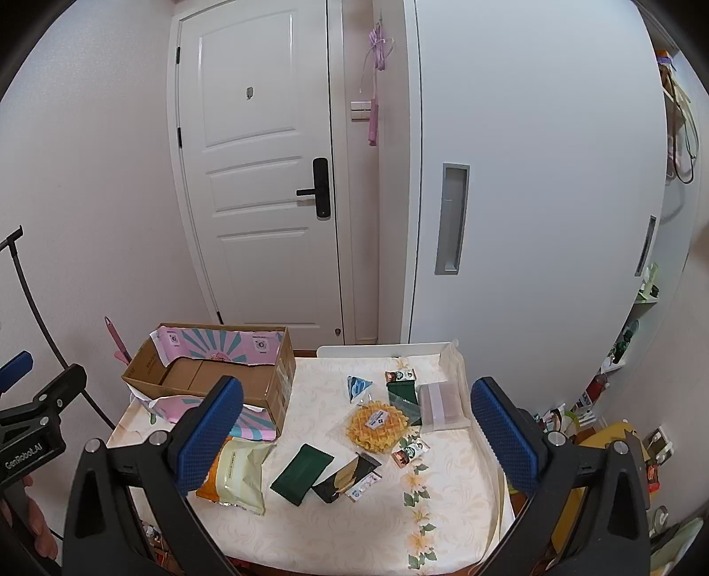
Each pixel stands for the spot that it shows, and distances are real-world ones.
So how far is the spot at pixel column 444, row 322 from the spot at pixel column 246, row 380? Just about 0.414 m.
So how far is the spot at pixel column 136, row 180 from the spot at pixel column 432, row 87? Just about 1.171 m.
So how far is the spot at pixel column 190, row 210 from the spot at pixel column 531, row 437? Just about 1.503 m.
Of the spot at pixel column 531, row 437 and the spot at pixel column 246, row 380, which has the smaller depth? The spot at pixel column 531, row 437 is closer to the camera.
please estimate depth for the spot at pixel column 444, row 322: The spot at pixel column 444, row 322 sits about 0.536 m away.
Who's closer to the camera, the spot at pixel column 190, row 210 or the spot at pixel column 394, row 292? The spot at pixel column 394, row 292.
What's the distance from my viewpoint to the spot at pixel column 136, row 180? 0.790 m.
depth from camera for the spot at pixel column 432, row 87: About 0.301 m from the camera.
